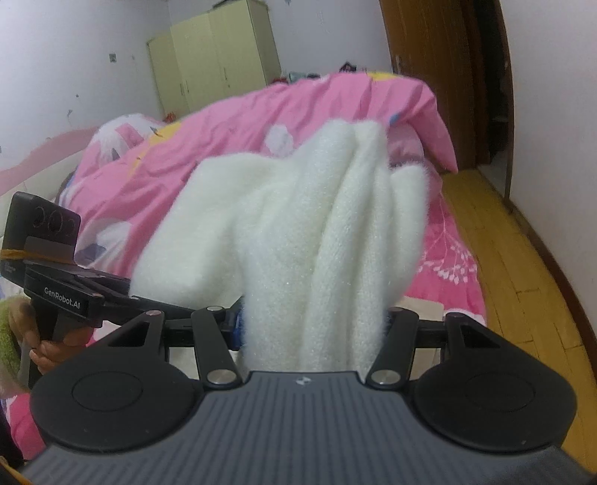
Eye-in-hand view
What distance is pixel 327,109 from the camera at? Tell me briefly.
About 0.55 meters from the camera.

Estimate the distance that separates pixel 411,72 and pixel 193,107. Tell me briefly.
1.80 meters or so.

For this image, determine the depth of pixel 457,25. Tell me briefly.
About 1.52 meters from the camera.

What's the depth to pixel 193,107? Tell me briefly.
Depth: 2.12 meters.

I'd like the distance from the camera to pixel 433,71. Tell me briefly.
1.70 meters, roughly.

Checking: how far is pixel 411,72 from my camera right now? Answer in a sentence.
That's 1.69 meters.

camera to pixel 449,66 distance pls
Tell me briefly.
Roughly 1.68 meters from the viewpoint.

